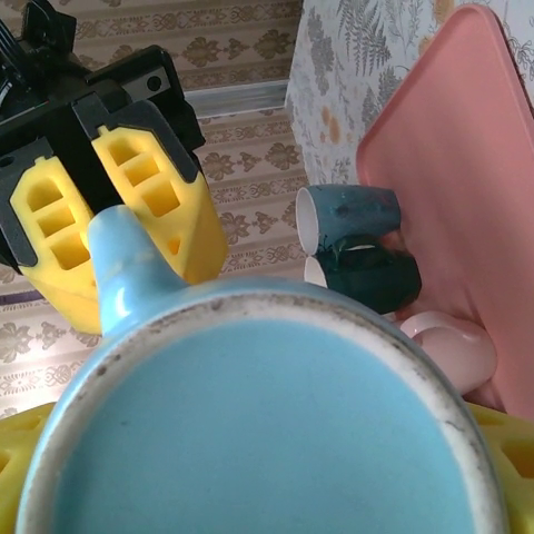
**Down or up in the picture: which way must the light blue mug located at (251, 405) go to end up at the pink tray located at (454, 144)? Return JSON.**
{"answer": "up"}

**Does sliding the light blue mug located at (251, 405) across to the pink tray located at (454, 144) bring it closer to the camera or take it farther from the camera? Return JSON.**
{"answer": "farther"}

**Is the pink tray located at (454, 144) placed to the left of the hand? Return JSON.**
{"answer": false}

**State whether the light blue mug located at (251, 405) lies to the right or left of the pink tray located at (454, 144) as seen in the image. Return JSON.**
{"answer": "left"}

